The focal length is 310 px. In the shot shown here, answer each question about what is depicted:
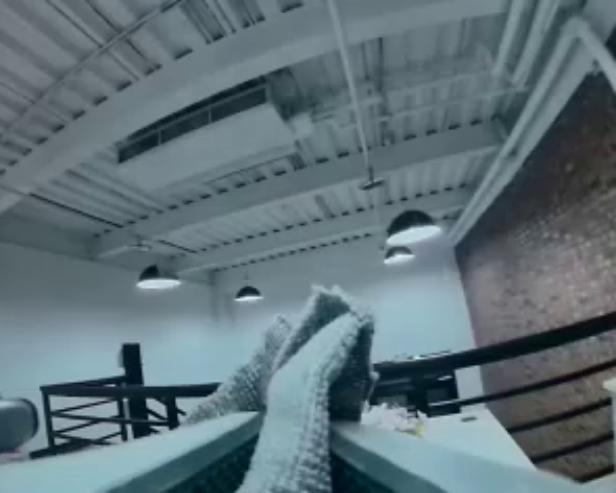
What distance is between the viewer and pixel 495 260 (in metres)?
4.243

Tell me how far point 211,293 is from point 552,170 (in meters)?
5.771

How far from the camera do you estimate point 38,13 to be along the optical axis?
3.939ft

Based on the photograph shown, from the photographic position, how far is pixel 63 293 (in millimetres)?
3600

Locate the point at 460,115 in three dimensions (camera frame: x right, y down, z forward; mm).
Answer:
(1621, -1382, 3077)

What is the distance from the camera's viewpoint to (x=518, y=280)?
3.571 metres

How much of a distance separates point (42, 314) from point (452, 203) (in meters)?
6.286

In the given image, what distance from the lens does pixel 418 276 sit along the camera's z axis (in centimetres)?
608.0

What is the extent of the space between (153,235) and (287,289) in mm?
3230

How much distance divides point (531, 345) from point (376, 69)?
85.43 inches

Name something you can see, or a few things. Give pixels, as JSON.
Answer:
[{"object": "cloth", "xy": [295, 420]}]

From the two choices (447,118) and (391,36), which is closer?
(391,36)

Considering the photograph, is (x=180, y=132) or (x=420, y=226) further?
(x=420, y=226)

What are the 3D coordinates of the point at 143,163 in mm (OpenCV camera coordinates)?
(-1358, -696, 2377)

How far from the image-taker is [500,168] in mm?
3320

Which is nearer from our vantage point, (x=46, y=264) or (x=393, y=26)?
(x=393, y=26)

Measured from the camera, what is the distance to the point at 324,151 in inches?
133.07

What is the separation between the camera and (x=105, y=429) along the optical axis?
332.3 cm
